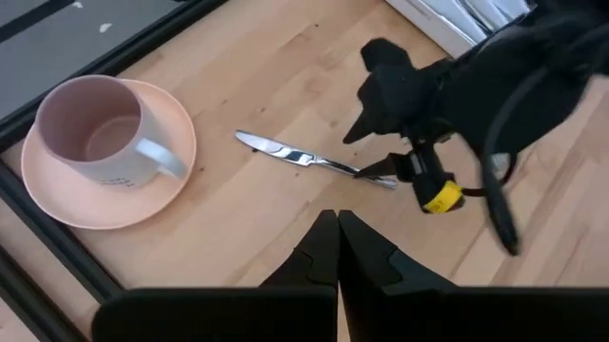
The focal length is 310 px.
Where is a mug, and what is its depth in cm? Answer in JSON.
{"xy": [96, 124], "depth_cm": 35.7}
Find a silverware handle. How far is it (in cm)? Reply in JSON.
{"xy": [333, 165], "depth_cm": 40.6}
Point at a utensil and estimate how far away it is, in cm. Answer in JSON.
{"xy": [276, 148], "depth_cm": 40.3}
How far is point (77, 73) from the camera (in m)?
0.381
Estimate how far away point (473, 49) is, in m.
0.247
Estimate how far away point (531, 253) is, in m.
0.410
